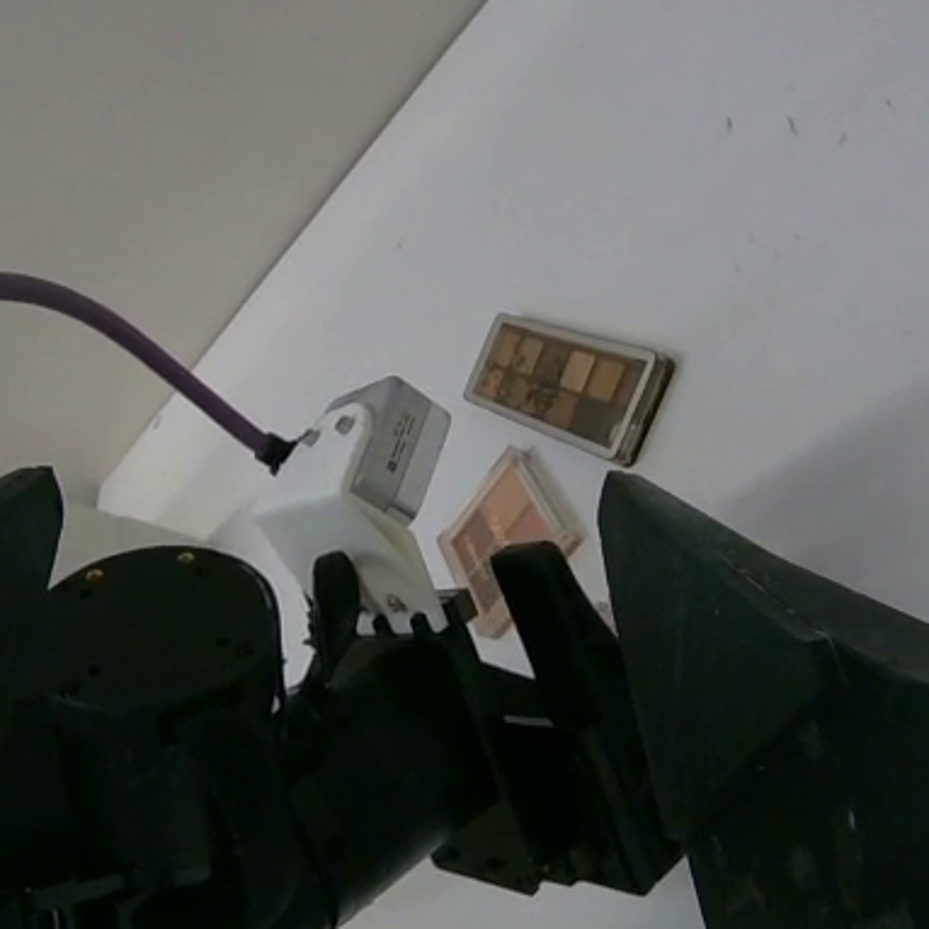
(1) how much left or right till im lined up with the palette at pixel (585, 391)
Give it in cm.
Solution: Roughly 10.9 cm right.
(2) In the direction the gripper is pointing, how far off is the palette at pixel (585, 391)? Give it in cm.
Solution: 19.9 cm along the approach axis.
